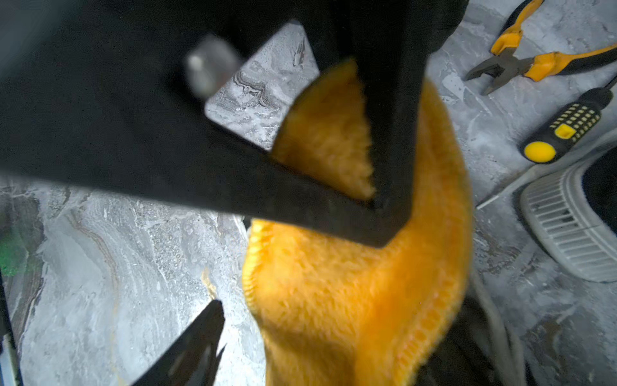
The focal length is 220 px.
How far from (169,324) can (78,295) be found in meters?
0.104

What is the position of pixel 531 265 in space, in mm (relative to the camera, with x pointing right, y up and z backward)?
(182, -56, -169)

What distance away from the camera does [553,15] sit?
0.260m

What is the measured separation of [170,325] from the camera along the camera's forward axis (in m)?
0.181

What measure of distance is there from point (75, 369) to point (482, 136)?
419 millimetres

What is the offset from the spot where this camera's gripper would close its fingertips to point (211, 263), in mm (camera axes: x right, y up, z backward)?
(-80, -12, -101)

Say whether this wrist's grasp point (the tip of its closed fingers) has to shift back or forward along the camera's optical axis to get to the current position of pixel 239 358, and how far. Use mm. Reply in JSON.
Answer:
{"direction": "forward", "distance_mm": 72}

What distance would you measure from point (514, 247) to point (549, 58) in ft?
0.595

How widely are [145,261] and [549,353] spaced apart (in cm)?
32.5

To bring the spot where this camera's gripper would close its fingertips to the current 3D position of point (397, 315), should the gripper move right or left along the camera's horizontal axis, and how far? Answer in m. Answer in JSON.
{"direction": "right", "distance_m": 0.029}

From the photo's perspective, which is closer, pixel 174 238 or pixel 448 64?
pixel 174 238

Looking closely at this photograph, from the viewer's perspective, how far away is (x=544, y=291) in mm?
162

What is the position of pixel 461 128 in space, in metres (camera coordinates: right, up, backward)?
(0.166, 0.057, -0.220)

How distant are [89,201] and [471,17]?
0.505 meters

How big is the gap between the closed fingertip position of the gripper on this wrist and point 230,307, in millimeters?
112

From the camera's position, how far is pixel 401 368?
0.061 meters

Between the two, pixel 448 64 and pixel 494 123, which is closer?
pixel 494 123

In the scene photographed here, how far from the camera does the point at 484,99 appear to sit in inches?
9.01

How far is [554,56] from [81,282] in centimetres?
50.5

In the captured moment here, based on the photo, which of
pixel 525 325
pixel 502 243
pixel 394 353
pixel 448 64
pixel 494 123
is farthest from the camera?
pixel 448 64

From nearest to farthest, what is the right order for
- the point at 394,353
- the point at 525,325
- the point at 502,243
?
the point at 394,353 → the point at 525,325 → the point at 502,243

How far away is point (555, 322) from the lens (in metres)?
0.154

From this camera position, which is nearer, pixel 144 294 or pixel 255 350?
pixel 255 350

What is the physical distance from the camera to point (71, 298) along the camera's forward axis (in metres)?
0.206

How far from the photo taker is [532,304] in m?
0.160

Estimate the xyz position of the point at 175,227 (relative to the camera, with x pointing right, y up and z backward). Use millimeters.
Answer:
(-121, -35, -213)

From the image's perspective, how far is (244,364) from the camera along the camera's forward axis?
165mm
